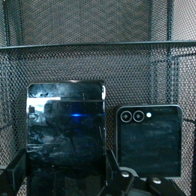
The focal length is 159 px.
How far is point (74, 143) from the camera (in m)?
0.147
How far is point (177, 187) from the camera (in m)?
0.201
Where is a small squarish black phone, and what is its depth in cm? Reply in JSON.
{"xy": [149, 141], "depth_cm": 16.7}
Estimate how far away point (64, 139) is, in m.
0.147
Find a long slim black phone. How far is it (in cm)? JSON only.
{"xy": [66, 130], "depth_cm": 14.8}
